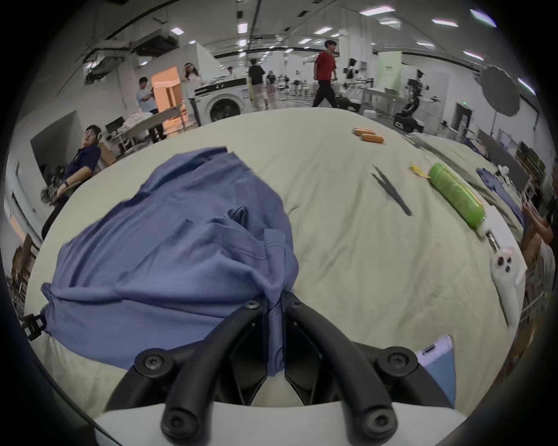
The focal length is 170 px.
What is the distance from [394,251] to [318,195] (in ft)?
0.424

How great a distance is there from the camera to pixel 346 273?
152 millimetres

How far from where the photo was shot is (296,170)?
11.29 inches

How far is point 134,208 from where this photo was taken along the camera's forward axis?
0.228 m

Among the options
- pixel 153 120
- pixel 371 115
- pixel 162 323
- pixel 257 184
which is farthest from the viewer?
pixel 371 115

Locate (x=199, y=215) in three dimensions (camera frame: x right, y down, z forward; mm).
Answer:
(-87, -8, 167)

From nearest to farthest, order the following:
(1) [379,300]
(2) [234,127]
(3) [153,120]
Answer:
(1) [379,300], (2) [234,127], (3) [153,120]

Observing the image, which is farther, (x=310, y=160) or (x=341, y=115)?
(x=341, y=115)

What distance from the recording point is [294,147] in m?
0.364

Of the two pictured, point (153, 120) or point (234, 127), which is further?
point (153, 120)

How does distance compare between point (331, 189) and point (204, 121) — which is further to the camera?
point (204, 121)

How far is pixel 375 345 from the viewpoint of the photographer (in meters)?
0.101

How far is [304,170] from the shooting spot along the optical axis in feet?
0.938

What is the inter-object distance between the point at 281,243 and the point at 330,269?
2.61 inches

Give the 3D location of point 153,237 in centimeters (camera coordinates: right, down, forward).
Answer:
(-14.7, 1.7, 15.7)

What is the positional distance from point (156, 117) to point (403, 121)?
13.932ft

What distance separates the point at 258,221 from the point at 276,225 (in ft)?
0.074

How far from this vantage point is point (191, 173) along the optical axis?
0.940ft

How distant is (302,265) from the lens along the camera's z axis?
16.4 cm

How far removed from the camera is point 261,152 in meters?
0.359

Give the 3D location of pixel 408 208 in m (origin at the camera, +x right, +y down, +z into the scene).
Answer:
(0.199, -0.023, 0.203)

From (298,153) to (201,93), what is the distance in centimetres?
177.9

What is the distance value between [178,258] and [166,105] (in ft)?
25.467
